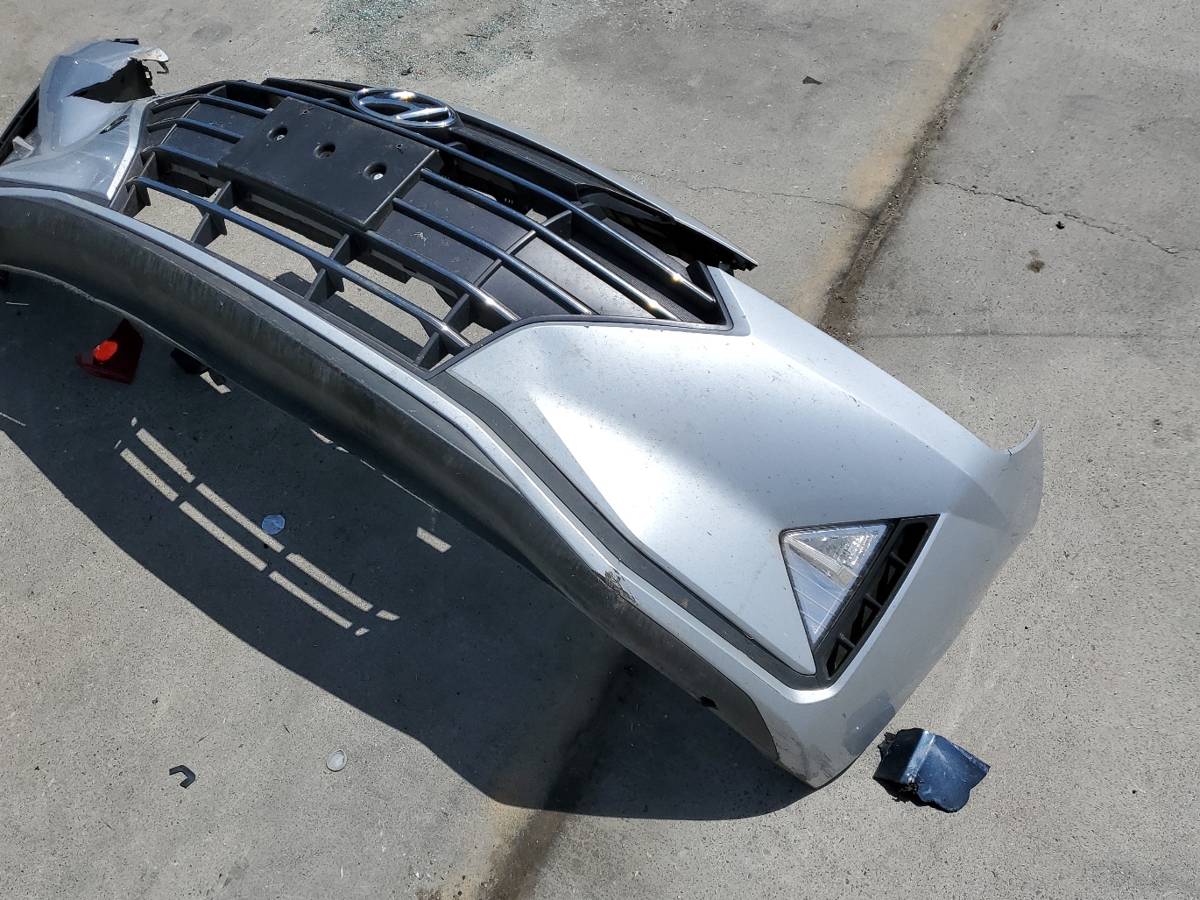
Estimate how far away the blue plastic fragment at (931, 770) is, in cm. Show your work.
Edge pixels: (885, 739), (975, 786)
Physical size ≈ 11.8 cm
Apparent size = √((975 − 885)² + (786 − 739)²) = 102 px
Focal length ≈ 1050 px
Distance from the camera = focal length × physical size ÷ apparent size = 1050 × 11.8 ÷ 102 = 121.5 cm
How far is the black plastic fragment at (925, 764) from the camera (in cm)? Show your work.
Edge pixels: (885, 740), (974, 786)
Physical size ≈ 11.7 cm
Apparent size = √((974 − 885)² + (786 − 740)²) = 100 px
Distance from the camera = focal length × physical size ÷ apparent size = 1050 × 11.7 ÷ 100 = 122.8 cm
